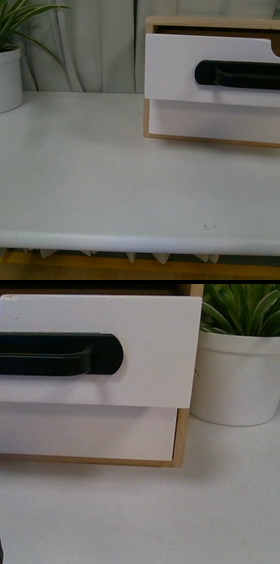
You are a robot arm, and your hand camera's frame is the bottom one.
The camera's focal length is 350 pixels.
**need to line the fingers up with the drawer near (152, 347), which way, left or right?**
Right

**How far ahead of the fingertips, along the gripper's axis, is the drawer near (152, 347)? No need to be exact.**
7 inches

